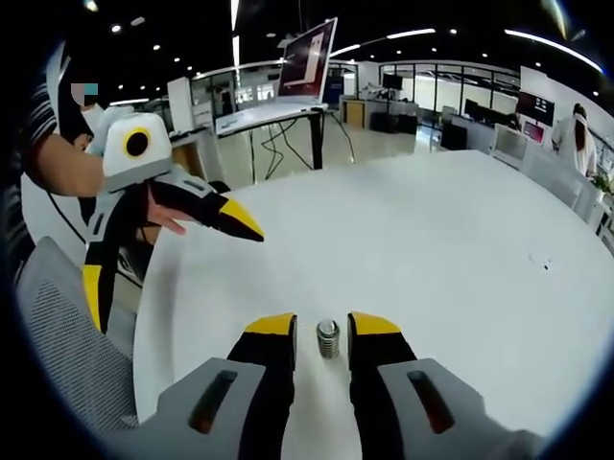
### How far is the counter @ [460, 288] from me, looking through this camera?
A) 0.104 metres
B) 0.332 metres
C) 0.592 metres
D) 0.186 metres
D)

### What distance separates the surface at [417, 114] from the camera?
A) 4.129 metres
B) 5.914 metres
A)

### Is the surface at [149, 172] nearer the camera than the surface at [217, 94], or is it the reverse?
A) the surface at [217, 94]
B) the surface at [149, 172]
B)

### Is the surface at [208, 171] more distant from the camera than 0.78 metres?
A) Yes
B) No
A)

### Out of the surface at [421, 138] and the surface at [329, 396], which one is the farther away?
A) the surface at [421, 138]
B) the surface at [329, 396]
A)

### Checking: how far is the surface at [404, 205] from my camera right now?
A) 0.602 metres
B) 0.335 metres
B)

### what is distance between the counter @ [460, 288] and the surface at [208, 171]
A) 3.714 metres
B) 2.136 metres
B)

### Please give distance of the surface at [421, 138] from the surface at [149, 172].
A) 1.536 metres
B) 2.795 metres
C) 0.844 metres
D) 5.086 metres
D)

